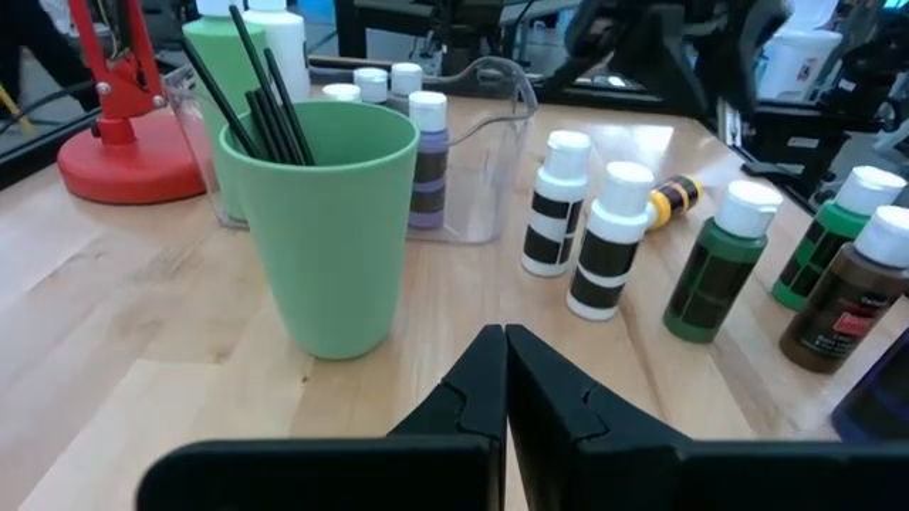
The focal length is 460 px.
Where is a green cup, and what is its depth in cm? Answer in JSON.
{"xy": [334, 227], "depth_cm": 19.7}
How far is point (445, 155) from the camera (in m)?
0.32
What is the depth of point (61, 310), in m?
0.27
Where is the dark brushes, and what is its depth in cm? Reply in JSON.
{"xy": [263, 92], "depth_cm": 21.8}
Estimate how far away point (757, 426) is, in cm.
24.3
